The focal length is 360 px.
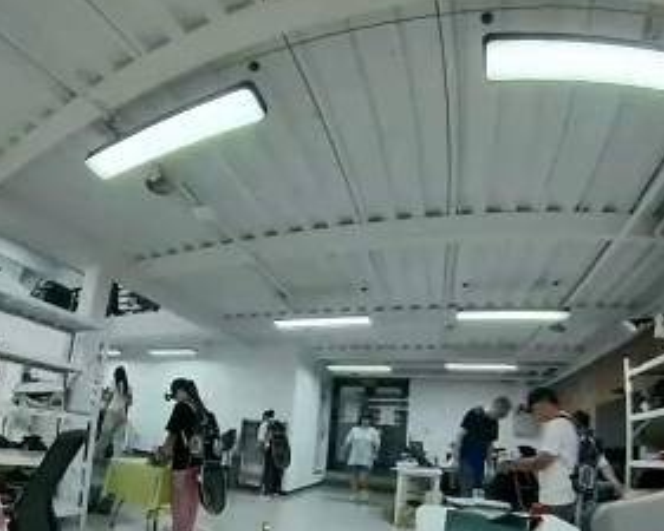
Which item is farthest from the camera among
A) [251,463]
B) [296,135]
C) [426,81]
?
[251,463]

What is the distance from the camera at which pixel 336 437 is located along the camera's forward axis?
17.667 feet

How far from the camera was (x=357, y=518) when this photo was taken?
4.102m

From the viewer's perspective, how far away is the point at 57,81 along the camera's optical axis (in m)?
1.855

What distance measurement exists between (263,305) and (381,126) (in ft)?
11.139

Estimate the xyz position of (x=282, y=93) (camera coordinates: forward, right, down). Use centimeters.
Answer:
(219.2, -26.5, -105.5)

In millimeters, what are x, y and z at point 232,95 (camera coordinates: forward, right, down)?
(1724, -445, -848)

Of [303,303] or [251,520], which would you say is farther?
[303,303]

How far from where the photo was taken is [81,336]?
3061mm

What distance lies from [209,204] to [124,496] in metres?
2.758

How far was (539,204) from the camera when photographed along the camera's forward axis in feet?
9.720

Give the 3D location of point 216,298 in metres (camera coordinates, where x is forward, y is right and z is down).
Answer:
(4.977, -1.649, 0.428)

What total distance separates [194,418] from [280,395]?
2507 mm

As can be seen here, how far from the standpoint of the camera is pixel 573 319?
4835mm

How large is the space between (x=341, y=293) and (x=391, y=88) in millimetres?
2951

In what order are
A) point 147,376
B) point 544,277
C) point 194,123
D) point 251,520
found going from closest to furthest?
point 194,123 → point 251,520 → point 544,277 → point 147,376

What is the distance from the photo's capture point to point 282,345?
534.9 cm

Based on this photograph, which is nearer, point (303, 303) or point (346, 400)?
point (303, 303)

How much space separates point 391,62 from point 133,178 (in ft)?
6.884

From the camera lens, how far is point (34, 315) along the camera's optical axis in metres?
2.500

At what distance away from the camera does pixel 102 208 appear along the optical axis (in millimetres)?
3085

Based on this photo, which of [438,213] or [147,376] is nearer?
[438,213]

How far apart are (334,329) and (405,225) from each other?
2690 mm
